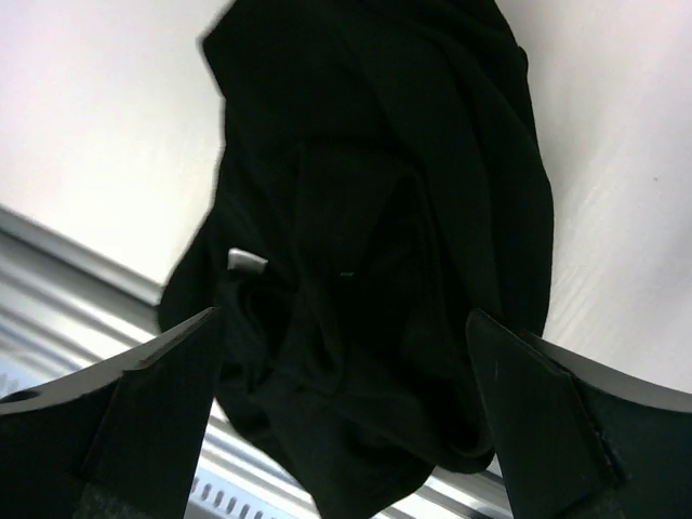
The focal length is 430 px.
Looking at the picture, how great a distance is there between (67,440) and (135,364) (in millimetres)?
28

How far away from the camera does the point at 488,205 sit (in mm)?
174

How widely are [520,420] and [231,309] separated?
0.503ft

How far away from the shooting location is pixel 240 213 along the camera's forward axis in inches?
7.94

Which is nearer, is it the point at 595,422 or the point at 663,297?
the point at 595,422

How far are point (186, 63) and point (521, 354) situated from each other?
0.215 meters

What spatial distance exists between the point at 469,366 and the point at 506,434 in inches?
3.32

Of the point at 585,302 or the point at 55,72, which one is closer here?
the point at 585,302

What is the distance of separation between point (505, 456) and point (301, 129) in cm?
13.2

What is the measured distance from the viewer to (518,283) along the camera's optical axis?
0.201 m

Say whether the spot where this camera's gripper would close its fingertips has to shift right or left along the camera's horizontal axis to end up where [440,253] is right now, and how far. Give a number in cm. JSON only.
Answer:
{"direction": "right", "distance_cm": 4.1}

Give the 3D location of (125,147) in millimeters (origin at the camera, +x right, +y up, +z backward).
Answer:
(-130, 67, -243)

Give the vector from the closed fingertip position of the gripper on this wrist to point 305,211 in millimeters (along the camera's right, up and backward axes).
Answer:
(-16, 40, -18)

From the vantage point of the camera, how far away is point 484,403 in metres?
0.134

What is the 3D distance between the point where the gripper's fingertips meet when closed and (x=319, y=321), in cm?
3.0

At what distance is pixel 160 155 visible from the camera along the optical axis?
24.0 centimetres

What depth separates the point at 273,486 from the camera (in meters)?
0.302

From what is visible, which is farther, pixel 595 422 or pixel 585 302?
pixel 585 302

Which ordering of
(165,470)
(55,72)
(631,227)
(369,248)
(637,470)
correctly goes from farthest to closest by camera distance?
1. (55,72)
2. (631,227)
3. (369,248)
4. (165,470)
5. (637,470)

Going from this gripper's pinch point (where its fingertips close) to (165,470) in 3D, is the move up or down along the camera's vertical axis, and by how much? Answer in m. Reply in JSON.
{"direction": "down", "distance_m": 0.031}

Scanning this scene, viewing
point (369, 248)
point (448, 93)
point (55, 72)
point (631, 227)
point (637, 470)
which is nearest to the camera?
point (637, 470)

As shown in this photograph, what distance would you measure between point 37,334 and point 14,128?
0.481 feet

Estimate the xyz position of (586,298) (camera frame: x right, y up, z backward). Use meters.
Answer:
(0.119, -0.018, -0.212)

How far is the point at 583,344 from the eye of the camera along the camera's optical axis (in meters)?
0.220

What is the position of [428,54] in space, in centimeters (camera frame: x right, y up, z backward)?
(2.7, 7.3, -14.6)

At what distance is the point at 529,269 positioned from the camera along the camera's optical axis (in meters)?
0.198

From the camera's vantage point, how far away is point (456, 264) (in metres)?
0.182
